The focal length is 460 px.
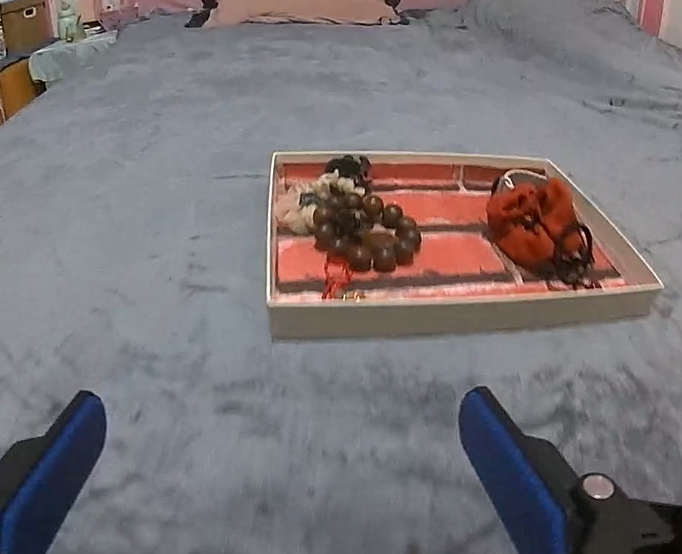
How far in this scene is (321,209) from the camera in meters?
0.389

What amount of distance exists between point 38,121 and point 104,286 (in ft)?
1.778

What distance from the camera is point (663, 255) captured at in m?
0.418

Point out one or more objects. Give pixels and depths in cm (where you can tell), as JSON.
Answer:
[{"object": "shallow white tray", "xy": [456, 312], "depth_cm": 30.2}, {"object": "grey blanket", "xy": [129, 256], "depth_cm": 36.6}, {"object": "pillow", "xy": [300, 5], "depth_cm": 146.5}, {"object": "pale bead string", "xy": [300, 208]}, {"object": "brown bead bracelet", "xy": [364, 230]}, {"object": "red cloth pouch", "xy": [531, 218], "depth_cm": 37.8}]

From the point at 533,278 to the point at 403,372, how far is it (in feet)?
0.540

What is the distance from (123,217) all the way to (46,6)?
2.006 m

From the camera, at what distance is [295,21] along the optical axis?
139.0 centimetres

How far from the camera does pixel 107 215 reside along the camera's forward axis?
1.358ft

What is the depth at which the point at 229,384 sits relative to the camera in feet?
0.900

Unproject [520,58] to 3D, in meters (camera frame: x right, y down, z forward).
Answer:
(0.529, -0.608, 1.123)

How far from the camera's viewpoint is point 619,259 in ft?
1.255

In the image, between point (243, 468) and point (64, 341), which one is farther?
point (64, 341)

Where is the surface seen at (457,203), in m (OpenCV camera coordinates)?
(0.123, -0.076, 0.464)

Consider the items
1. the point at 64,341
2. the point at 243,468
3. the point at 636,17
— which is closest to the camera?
the point at 243,468

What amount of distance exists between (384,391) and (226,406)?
96mm

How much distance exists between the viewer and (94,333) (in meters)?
0.295

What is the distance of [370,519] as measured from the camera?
8.34 inches

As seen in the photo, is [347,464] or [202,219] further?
[202,219]
